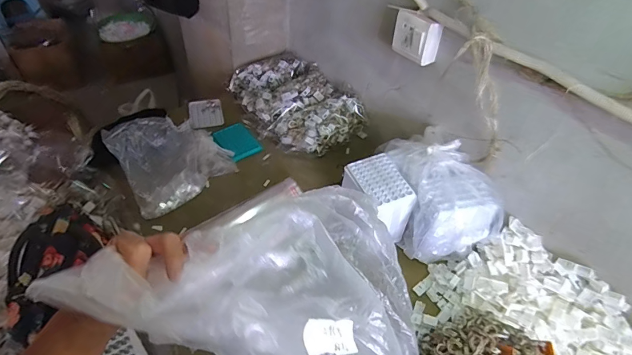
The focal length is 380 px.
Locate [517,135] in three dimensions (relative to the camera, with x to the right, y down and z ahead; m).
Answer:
(0.362, -0.076, 0.677)

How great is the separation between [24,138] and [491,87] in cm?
115.4

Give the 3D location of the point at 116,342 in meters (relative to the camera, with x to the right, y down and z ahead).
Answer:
(-0.305, 0.252, 0.576)

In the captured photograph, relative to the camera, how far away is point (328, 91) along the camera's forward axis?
3.518ft

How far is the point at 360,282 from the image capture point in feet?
1.255

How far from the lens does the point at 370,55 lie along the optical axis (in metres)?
0.939

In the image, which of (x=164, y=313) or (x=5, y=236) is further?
(x=5, y=236)

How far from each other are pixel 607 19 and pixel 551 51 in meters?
0.078

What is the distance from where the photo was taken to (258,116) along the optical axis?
103.1cm

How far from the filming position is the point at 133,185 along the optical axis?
31.39 inches

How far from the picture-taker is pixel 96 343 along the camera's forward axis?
1.179 feet

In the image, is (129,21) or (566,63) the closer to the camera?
(566,63)

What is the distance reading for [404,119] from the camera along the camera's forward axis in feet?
2.990

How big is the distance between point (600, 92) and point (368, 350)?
1.602ft

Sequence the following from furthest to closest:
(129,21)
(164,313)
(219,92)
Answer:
(129,21)
(219,92)
(164,313)

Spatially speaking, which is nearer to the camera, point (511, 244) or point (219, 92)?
point (511, 244)

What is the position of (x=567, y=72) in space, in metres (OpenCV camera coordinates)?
(0.381, -0.160, 0.571)

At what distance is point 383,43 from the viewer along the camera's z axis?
87.5 centimetres

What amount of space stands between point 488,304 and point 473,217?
0.162 m

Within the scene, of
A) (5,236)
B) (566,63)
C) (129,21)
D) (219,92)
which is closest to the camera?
(566,63)

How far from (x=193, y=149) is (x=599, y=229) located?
812 millimetres

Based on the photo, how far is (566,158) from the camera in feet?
2.050

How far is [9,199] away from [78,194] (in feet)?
0.496
